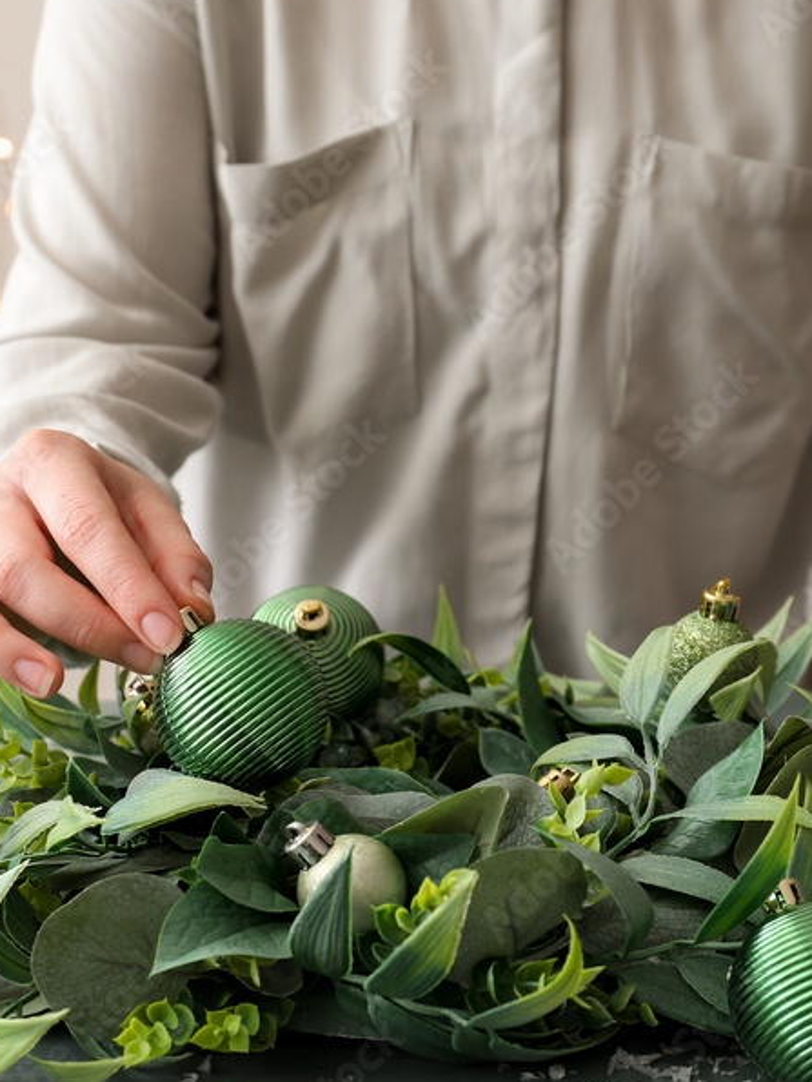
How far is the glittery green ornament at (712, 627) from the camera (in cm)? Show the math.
Edges: (720, 579), (719, 688)
Actual size ≈ 4.6 cm
Size in the image = √((720 - 719)² + (688 - 579)²) = 109 px
Focal length ≈ 1370 px
Distance = focal length × actual size / size in the image = 1370 × 4.6 / 109 = 57.8 cm
